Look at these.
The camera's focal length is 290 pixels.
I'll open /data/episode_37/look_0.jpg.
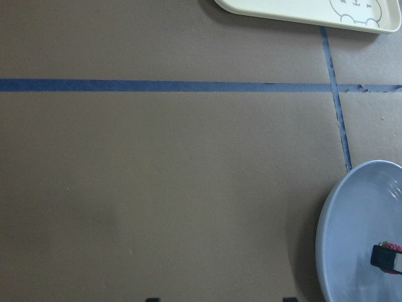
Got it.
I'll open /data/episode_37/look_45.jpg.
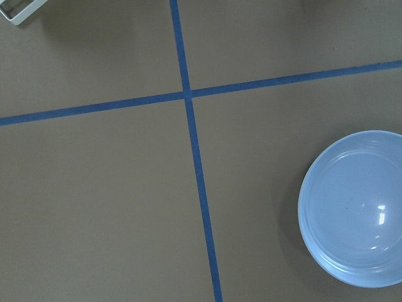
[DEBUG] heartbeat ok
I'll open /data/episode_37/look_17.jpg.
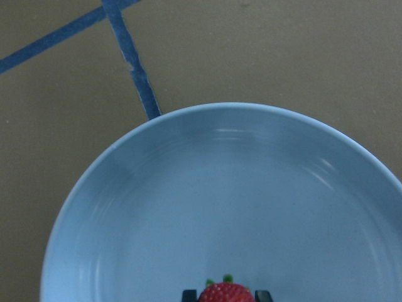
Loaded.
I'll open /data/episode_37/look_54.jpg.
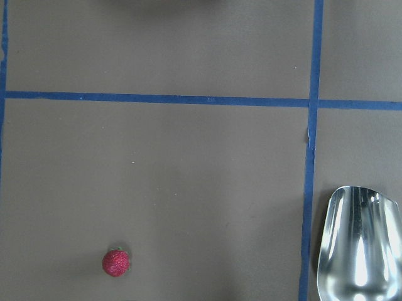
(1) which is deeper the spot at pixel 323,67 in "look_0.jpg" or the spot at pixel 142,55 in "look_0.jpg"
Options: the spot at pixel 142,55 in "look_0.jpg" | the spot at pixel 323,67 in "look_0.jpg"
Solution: the spot at pixel 323,67 in "look_0.jpg"
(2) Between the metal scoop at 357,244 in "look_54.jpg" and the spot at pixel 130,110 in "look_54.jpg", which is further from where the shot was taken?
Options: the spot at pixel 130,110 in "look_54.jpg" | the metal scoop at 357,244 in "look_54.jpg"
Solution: the spot at pixel 130,110 in "look_54.jpg"
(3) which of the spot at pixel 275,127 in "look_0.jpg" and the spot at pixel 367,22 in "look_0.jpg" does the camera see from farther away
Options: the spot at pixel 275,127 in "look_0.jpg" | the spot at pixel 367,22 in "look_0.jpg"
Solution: the spot at pixel 367,22 in "look_0.jpg"
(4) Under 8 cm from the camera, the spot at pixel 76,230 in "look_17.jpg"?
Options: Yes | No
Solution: No
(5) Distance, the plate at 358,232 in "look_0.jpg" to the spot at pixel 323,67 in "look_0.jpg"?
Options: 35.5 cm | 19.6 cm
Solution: 19.6 cm
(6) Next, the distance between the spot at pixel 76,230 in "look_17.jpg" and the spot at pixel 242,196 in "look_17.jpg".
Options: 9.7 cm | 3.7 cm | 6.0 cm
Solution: 9.7 cm
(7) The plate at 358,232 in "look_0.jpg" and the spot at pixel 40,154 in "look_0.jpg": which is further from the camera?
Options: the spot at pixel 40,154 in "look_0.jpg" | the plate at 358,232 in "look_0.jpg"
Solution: the plate at 358,232 in "look_0.jpg"
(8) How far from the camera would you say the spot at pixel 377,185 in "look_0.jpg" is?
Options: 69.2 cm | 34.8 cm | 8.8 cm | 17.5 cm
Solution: 34.8 cm
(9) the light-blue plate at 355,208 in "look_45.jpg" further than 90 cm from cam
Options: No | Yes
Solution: No
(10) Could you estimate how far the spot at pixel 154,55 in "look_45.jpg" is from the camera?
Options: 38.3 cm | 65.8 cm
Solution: 38.3 cm
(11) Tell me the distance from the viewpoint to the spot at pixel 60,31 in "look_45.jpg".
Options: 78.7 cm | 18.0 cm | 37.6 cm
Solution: 37.6 cm
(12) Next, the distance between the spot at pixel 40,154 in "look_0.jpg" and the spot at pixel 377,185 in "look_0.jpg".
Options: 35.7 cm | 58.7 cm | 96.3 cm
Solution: 35.7 cm
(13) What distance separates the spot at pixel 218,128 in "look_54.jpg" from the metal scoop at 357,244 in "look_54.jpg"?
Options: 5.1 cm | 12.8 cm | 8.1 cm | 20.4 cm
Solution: 20.4 cm
